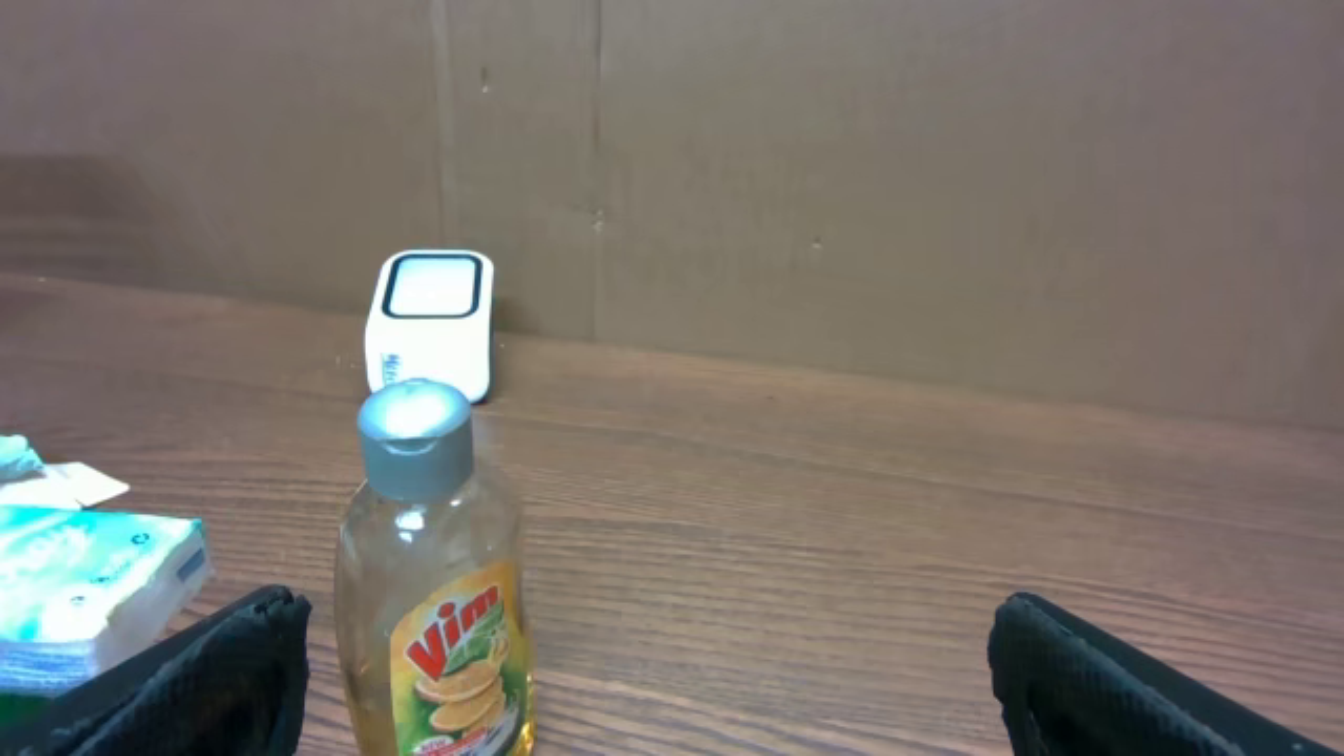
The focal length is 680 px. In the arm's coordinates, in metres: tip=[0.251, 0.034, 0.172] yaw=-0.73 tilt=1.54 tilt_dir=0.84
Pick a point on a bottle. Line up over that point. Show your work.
Bottle: pixel (431, 628)
Spot straight below the gripper: below the picture
Gap right in the picture ~ -0.066 m
Gap up in the picture ~ 0.080 m
Picture right, in the arm's axes = (cos(yaw), sin(yaw)) = (cos(-0.73), sin(-0.73)) = (0.745, -0.667)
Picture up, in the arm's axes = (-sin(yaw), cos(yaw)) = (0.667, 0.745)
Move = gap right * picture right + gap up * picture up = -0.066 * (0.745, -0.667) + 0.080 * (0.667, 0.745) = (0.004, 0.104) m
Target = tip + move = (0.251, 0.034) + (0.004, 0.104) = (0.255, 0.138) m
Distance to move = sqrt(0.004**2 + 0.104**2) = 0.104 m
Lined up before the move (within 0.02 m)? 0.104 >= 0.02, so no
